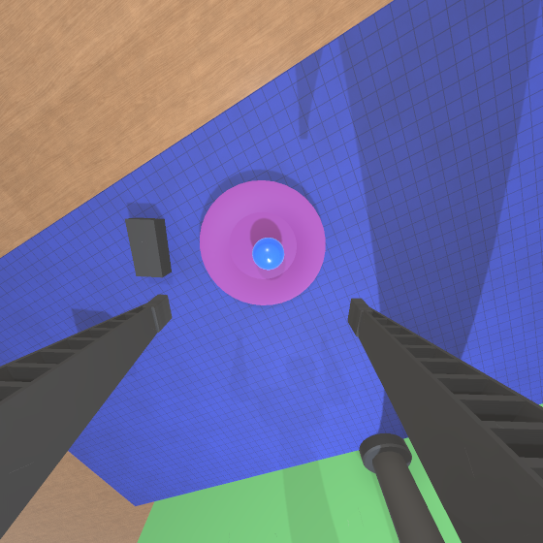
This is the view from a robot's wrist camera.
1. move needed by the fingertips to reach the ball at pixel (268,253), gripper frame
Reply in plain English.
Travel 0.1 cm to the right, 0.6 cm up and 10.9 cm forward.
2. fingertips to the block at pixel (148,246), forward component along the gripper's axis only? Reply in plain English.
13.2 cm more.
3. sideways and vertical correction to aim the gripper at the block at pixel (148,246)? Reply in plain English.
About 15.0 cm to the left and 0.7 cm up.
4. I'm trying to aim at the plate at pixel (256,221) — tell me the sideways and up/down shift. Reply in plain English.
Translate 1.5 cm to the left and 3.7 cm up.
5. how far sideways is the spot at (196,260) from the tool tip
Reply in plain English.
Looks like 10.2 cm to the left.
